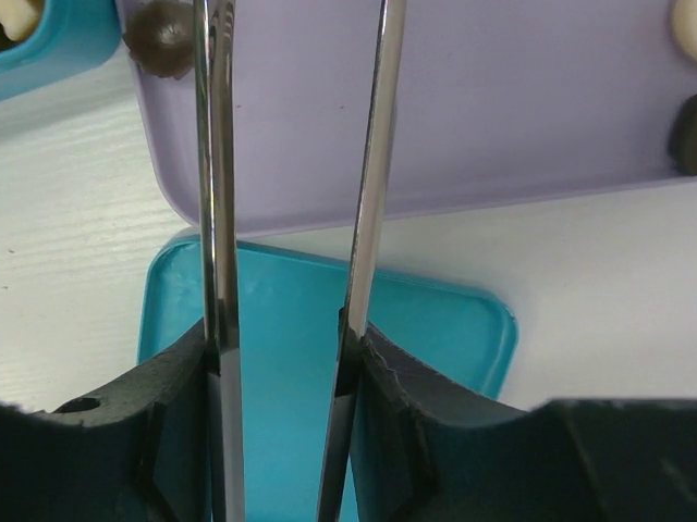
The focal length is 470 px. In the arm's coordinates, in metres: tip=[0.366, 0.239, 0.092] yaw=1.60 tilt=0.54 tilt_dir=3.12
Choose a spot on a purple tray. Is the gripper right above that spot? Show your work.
Purple tray: at (549, 84)
Spot straight below the gripper: (280, 240)
Gap right in the image ≈ 0.115 m
Gap up in the image ≈ 0.071 m
Image right, in the arm's axes = (cos(yaw), sin(yaw)) = (cos(1.60), sin(1.60)) = (-0.029, 1.000)
Image up, in the arm's axes = (-sin(yaw), cos(yaw)) = (-1.000, -0.029)
Move = gap right · image right + gap up · image up = 0.115 · (-0.029, 1.000) + 0.071 · (-1.000, -0.029) = (-0.074, 0.113) m
Target = tip + move = (0.366, 0.239) + (-0.074, 0.113) = (0.292, 0.352) m
Distance to move = √((-0.074)² + 0.113²) = 0.135 m
Lined up (within 0.02 m)? 0.135 ≥ 0.02, so no
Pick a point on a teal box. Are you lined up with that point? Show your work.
Teal box: at (74, 40)
Spot straight below the gripper: (280, 240)
Gap right in the image ≈ -0.069 m
Gap up in the image ≈ 0.084 m
Image right, in the arm's axes = (cos(yaw), sin(yaw)) = (cos(1.60), sin(1.60)) = (-0.029, 1.000)
Image up, in the arm's axes = (-sin(yaw), cos(yaw)) = (-1.000, -0.029)
Move = gap right · image right + gap up · image up = -0.069 · (-0.029, 1.000) + 0.084 · (-1.000, -0.029) = (-0.082, -0.071) m
Target = tip + move = (0.366, 0.239) + (-0.082, -0.071) = (0.284, 0.168) m
Distance to move = √((-0.082)² + (-0.071)²) = 0.108 m
Lined up (within 0.02 m)? 0.108 ≥ 0.02, so no
